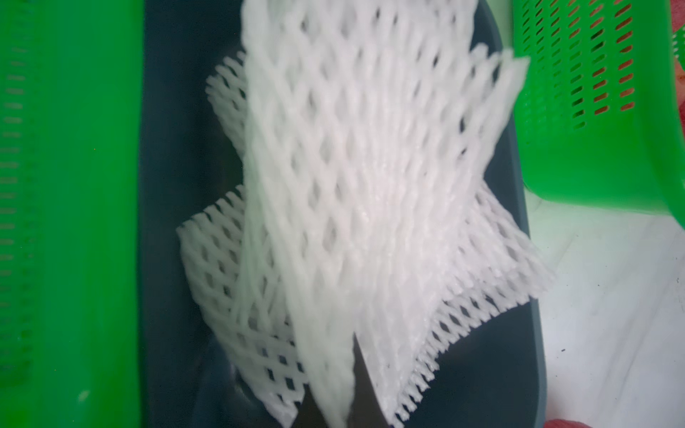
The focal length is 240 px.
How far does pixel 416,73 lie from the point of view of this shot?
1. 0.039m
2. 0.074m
2
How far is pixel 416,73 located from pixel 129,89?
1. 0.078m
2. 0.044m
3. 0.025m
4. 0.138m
1
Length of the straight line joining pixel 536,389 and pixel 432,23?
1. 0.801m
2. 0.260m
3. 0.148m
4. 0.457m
3
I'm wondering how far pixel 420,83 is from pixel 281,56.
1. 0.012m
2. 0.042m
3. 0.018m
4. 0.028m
2
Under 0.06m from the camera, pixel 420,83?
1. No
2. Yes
1
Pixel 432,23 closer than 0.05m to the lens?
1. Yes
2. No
2
